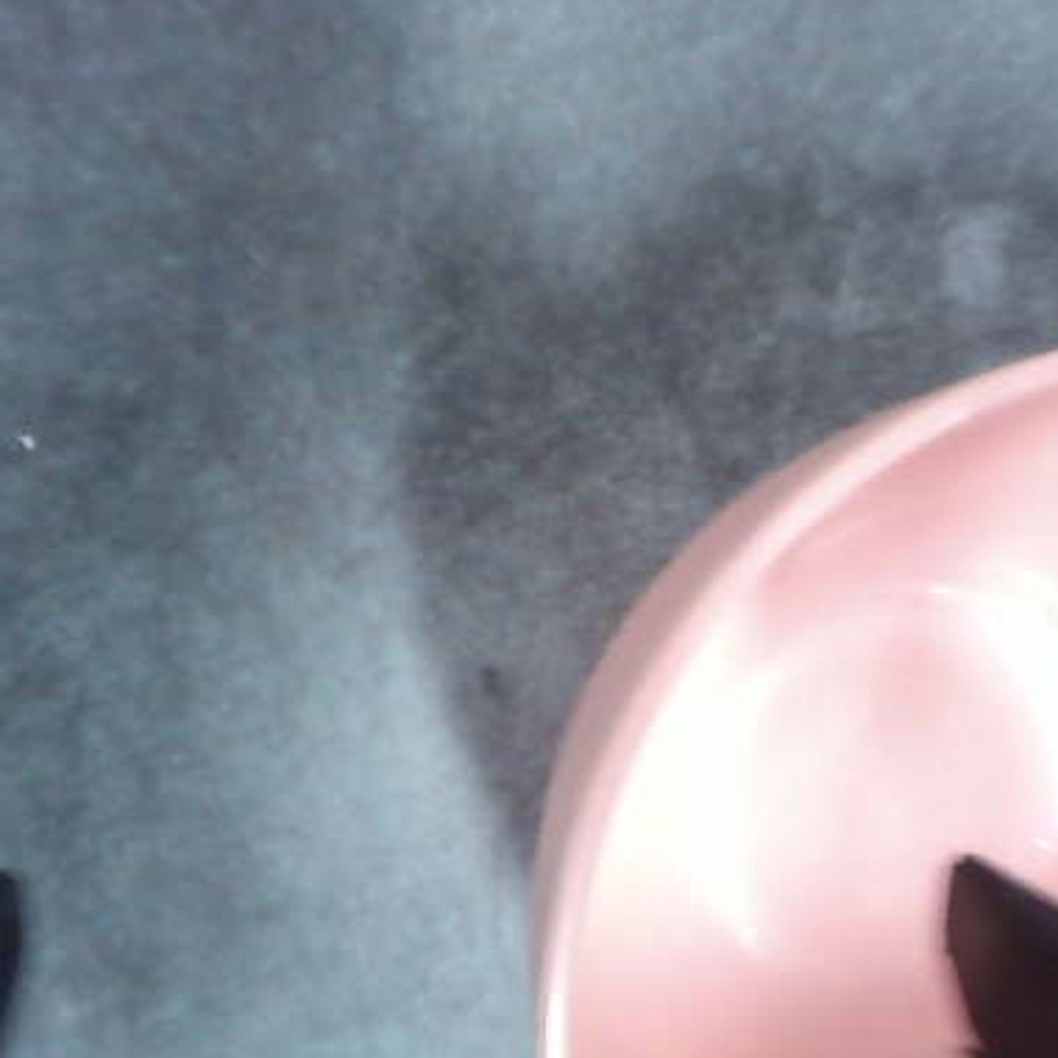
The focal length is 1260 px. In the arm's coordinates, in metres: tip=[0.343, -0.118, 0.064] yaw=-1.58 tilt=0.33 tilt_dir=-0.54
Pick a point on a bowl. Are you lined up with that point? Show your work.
Bowl: at (1034, 627)
Where the gripper would land: (498, 898)
Gap right in the image: about 0.081 m
Gap up in the image: about 0.021 m
Image right, in the arm's axes = (cos(yaw), sin(yaw)) = (cos(-1.58), sin(-1.58)) = (-0.009, -1.000)
Image up, in the arm's axes = (-sin(yaw), cos(yaw)) = (1.000, -0.009)
Move = gap right * image right + gap up * image up = 0.081 * (-0.009, -1.000) + 0.021 * (1.000, -0.009) = (0.020, -0.081) m
Goal = tip + move = (0.343, -0.118) + (0.020, -0.081) = (0.363, -0.199) m
Distance to move = sqrt(0.020^2 + (-0.081)^2) = 0.083 m
Lined up (within 0.02 m)? 0.083 >= 0.02, so no
